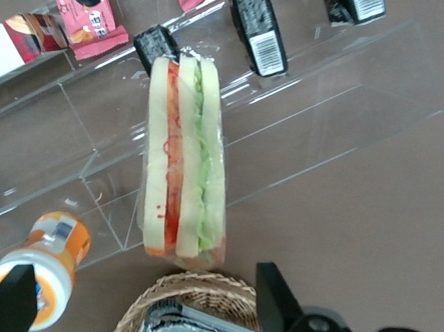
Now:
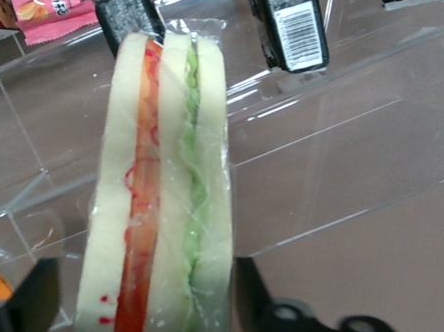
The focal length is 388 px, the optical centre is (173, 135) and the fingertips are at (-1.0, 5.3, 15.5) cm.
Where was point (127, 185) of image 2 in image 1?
[165, 151]
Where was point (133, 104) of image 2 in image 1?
[164, 104]
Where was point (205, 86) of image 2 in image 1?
[207, 91]
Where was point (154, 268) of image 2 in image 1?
[183, 192]
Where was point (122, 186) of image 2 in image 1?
[162, 151]
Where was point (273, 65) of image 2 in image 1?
[253, 70]
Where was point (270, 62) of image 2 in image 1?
[251, 68]
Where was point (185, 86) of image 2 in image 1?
[194, 91]
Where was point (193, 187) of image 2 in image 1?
[202, 151]
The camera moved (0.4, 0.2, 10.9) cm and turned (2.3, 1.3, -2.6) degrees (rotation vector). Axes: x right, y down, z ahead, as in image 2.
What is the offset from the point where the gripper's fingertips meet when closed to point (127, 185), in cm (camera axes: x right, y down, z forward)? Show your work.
Match in image 1: (165, 151)
Lens distortion: small, but the point shifts too little to triangulate reliably
Depth ≈ 13.8 cm
Right of the camera = (x − centre x) × depth ÷ focal length = (127 − 173) × 13.8 ÷ 388 = -1.6 cm
Down from the camera = (y − centre y) × depth ÷ focal length = (185 − 135) × 13.8 ÷ 388 = 1.8 cm
From the fingertips = (right, down, depth) − fingertips = (-1.6, 1.8, 13.8) − (-1.0, 5.3, 15.5) = (-0.6, -3.5, -1.7) cm
Would closing now pinch that exact spot? no
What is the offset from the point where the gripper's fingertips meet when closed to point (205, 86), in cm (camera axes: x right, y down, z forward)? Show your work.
Match in image 1: (207, 91)
Lens distortion: small
With the camera's turn undone = (207, 91) rotated by (-2.3, -1.3, 2.6) degrees = (200, 108)
Shift in y = 108 − 86 = 22 px
Pixels from centre = 108 − 135 = -27 px
Depth = (focal length × move down − pixels from centre × move ahead) ÷ shift = (388 × 0.2 − (-27) × 10.9) ÷ 22 = (77.6 − (-294.3)) ÷ 22 = 371.9 ÷ 22 = 16.9 cm
Right of the camera = (x − centre x) × depth ÷ focal length = (205 − 173) × 16.9 ÷ 388 = 1.4 cm
Down from the camera = (y − centre y) × depth ÷ focal length = (86 − 135) × 16.9 ÷ 388 = -2.1 cm
From the fingertips = (right, down, depth) − fingertips = (1.4, -2.1, 16.9) − (-1.0, 5.3, 15.5) = (2.4, -7.4, 1.4) cm
Would closing now pinch that exact spot? no
